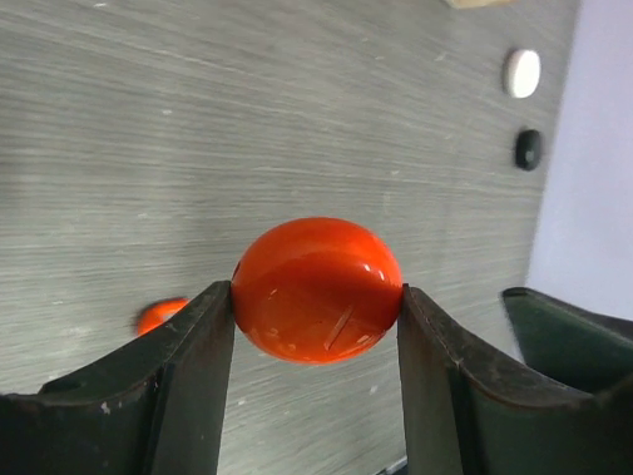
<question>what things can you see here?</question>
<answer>there's a glossy red-orange rounded object in a black gripper, another red-orange thing behind a finger, a small white piece, a small black piece, a dark green thing at the right and a bit of something tan at the top, on a grey wood-grain surface.</answer>
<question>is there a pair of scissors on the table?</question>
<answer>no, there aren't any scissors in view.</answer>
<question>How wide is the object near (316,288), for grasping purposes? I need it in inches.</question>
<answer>1.8 inches</answer>
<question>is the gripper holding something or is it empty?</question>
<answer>it's holding a shiny, rounded object between its fingers.</answer>
